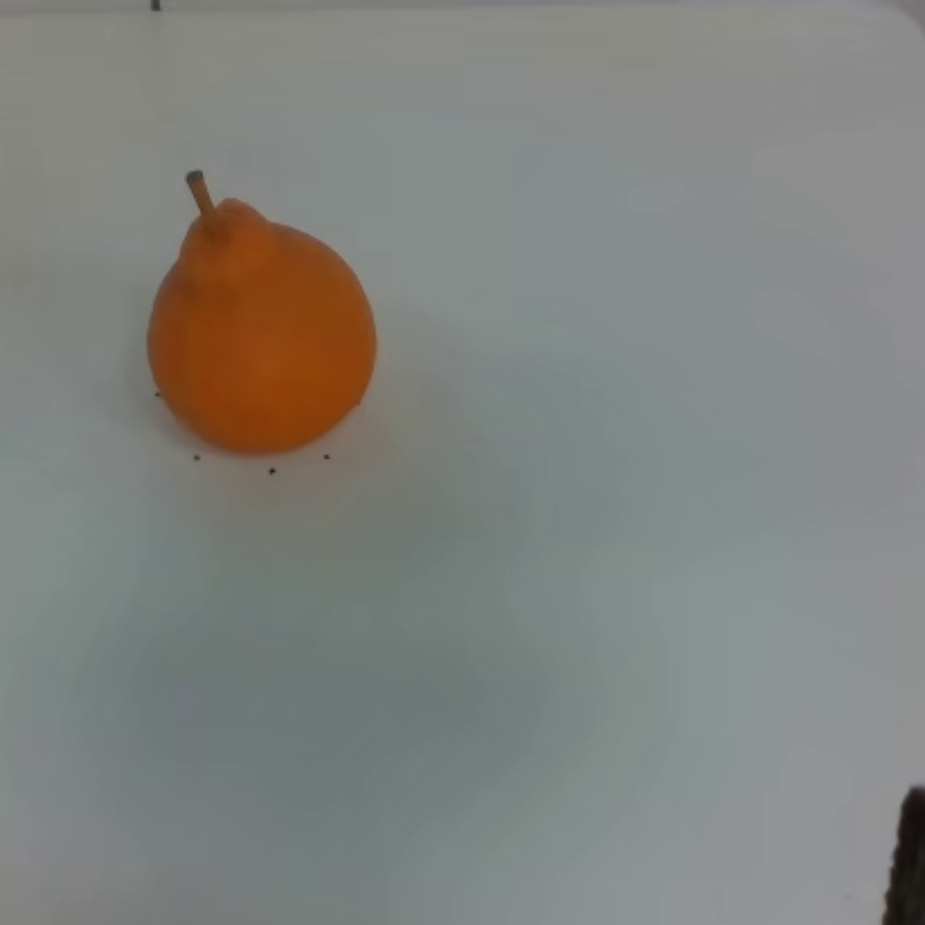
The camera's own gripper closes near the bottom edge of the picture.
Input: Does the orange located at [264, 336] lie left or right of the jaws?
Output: Left
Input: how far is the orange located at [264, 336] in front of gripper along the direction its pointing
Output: 33.3 cm
